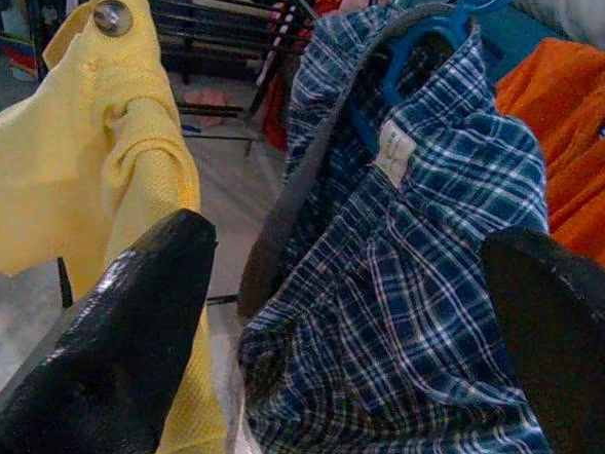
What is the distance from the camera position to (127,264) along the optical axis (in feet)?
0.242

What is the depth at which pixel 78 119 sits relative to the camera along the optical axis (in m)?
0.205

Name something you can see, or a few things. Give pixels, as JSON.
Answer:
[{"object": "blue hanger", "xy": [431, 29]}]

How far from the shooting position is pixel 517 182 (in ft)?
0.715

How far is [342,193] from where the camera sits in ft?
1.106

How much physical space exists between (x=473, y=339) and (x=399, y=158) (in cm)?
11.7

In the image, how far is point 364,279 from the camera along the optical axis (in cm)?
29.3

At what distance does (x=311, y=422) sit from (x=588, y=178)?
1.031 ft

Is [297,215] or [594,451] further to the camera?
[297,215]

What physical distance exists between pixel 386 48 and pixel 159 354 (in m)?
0.270

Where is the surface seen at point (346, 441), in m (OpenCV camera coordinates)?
(0.032, 0.154, 0.301)

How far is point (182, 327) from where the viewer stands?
0.083m

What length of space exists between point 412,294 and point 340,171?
0.126 metres

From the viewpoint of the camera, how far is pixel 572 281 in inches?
2.81

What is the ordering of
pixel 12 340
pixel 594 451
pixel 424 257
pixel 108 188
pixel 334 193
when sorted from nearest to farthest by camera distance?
pixel 594 451 < pixel 108 188 < pixel 424 257 < pixel 334 193 < pixel 12 340

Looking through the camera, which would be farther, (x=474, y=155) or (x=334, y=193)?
(x=334, y=193)

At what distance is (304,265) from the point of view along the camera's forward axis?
0.340 metres

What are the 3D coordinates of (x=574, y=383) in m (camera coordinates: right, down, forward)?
(0.047, 0.027, 0.071)
